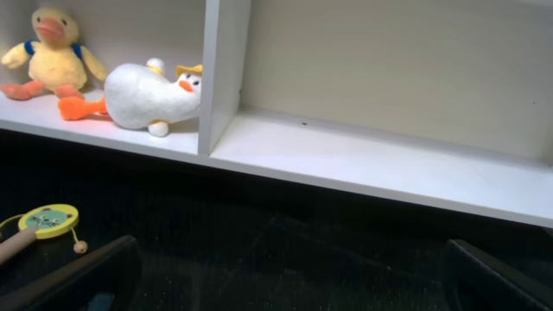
From the end effector fingertips to the small green rattle drum it is 0.304 m.
From the end effector fingertips to the white plush duck at (152, 95) it is 0.272 m.
From the end effector fingertips to the yellow plush duck at (47, 50) it is 0.444 m.
